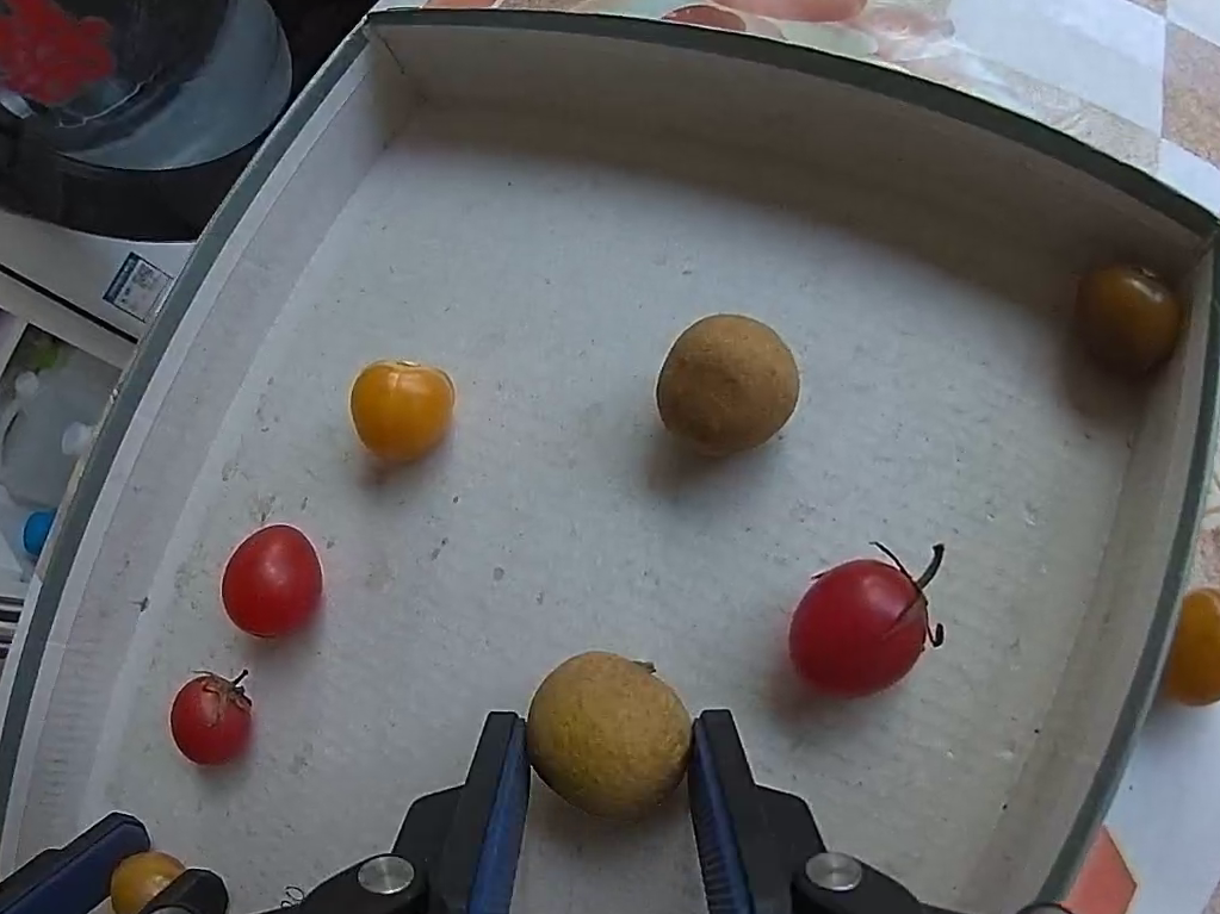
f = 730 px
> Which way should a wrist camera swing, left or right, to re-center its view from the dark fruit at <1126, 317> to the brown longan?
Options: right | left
left
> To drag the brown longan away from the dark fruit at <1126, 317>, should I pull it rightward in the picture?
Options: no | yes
no
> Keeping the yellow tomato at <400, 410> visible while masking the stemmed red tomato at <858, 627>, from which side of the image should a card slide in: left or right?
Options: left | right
right
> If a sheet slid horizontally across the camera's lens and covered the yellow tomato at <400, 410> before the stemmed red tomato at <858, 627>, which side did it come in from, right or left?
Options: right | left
left
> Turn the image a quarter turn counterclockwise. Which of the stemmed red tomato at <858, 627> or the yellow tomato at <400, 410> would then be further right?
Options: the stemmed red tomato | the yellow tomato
the stemmed red tomato
